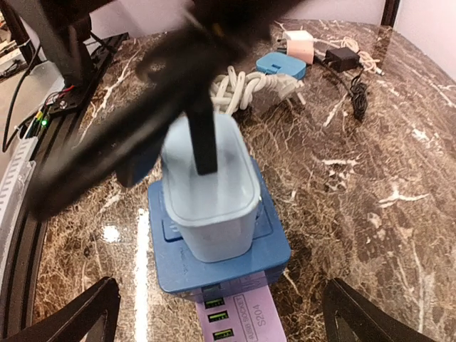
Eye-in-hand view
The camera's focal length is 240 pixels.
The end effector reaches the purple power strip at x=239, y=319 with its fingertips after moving 1.1 cm right, 5.2 cm down and 1.8 cm forward.
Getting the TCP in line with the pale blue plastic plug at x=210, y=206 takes 0.4 cm left and 4.6 cm up.
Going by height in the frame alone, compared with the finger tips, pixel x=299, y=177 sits higher.
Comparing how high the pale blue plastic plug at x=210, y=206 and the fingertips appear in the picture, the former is higher.
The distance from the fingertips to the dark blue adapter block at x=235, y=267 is 1.4 cm.
